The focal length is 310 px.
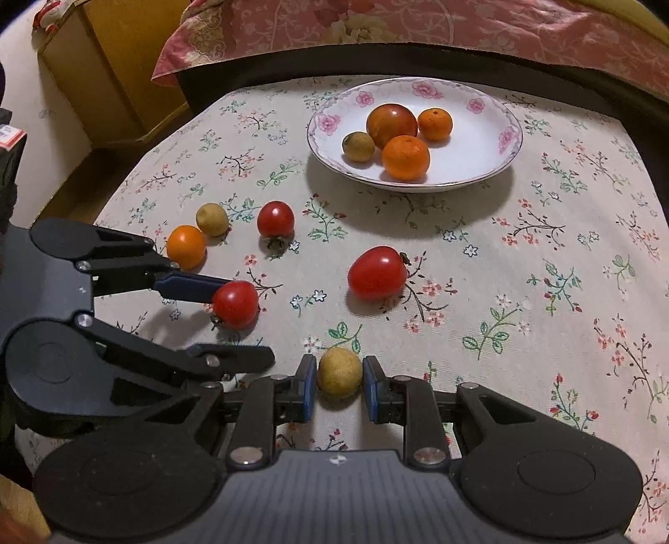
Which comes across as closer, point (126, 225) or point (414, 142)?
point (414, 142)

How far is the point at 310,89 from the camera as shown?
342 millimetres

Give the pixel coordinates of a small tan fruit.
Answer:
(340, 373)

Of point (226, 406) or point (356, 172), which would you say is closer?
point (226, 406)

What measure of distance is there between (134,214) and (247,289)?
207 mm

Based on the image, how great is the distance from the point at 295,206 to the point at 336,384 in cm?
15.0

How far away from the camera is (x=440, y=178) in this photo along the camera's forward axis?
0.213m

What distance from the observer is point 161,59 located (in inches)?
14.03

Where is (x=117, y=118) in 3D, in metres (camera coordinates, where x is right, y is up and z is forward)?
(-0.648, 0.504, 0.639)

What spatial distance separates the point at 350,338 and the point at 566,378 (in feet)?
0.423

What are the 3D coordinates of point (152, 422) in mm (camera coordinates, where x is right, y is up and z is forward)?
(-45, -32, 61)

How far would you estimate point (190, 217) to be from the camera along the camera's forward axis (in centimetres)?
25.4

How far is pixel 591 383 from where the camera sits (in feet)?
0.419

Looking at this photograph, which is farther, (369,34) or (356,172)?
(369,34)

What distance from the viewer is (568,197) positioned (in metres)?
0.191

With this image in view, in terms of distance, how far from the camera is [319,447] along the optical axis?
5.76 inches

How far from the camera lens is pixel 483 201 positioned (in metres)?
0.203

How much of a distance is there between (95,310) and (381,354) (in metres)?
0.252
